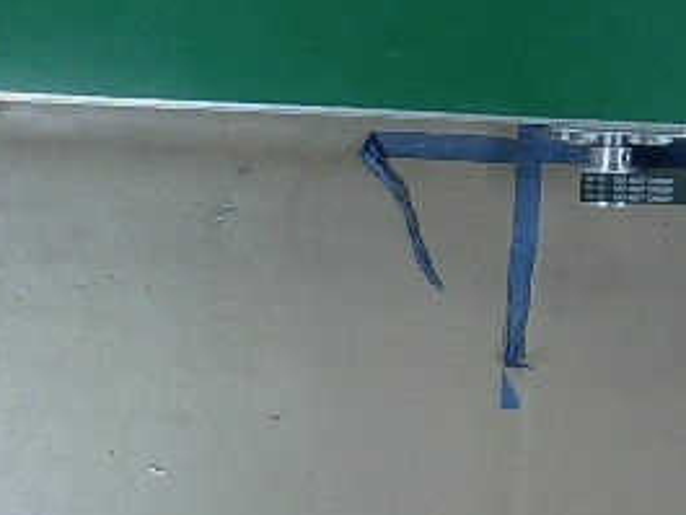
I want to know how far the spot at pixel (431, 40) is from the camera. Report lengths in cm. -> 39.7 cm
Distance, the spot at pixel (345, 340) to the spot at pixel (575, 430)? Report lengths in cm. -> 9.8 cm
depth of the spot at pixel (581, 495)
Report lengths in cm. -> 47.3 cm
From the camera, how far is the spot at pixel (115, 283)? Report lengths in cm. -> 47.9 cm
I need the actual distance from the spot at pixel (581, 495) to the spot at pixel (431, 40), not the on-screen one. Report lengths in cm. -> 19.4 cm
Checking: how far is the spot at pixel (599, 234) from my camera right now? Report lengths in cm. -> 46.7 cm
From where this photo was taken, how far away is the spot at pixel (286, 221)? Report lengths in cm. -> 47.4 cm
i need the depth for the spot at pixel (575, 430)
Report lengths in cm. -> 47.1 cm
